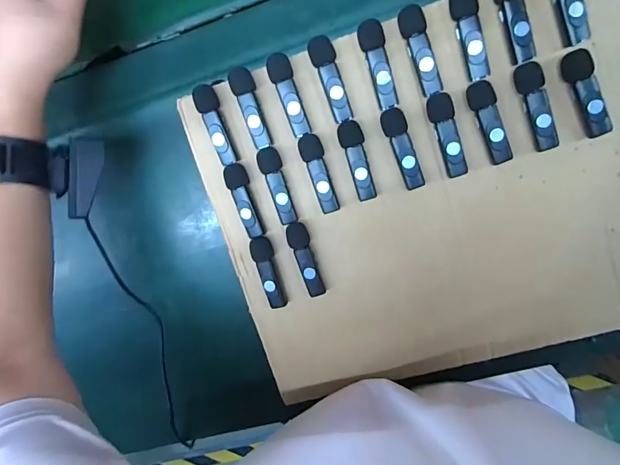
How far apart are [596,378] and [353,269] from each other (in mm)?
1094

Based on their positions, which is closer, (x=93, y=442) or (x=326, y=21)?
(x=93, y=442)

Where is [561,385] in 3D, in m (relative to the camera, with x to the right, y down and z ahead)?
(0.304, 0.185, 0.466)

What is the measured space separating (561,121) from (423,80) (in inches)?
4.45

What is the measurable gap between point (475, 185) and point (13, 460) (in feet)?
1.220

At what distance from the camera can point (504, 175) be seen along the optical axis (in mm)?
313

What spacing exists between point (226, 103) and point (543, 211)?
27.8 cm

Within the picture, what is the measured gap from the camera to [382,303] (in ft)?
1.122

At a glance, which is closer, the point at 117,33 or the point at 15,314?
the point at 15,314

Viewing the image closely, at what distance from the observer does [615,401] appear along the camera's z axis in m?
1.065

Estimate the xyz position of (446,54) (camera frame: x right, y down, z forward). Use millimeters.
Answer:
(106, -139, 301)

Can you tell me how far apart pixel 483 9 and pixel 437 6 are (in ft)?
0.114

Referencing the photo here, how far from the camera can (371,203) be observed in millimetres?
330

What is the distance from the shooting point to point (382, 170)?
0.323m

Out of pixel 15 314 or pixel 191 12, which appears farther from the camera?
pixel 191 12

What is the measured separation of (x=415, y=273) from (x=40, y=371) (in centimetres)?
29.9

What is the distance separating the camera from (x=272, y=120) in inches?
12.89

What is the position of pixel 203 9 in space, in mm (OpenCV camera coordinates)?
(-102, -213, 369)

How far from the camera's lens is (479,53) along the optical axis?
287 millimetres

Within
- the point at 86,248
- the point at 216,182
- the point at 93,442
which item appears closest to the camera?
the point at 93,442

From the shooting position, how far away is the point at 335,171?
32.8 centimetres

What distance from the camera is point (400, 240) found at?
33.2 centimetres

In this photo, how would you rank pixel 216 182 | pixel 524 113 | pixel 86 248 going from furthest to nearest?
1. pixel 86 248
2. pixel 216 182
3. pixel 524 113
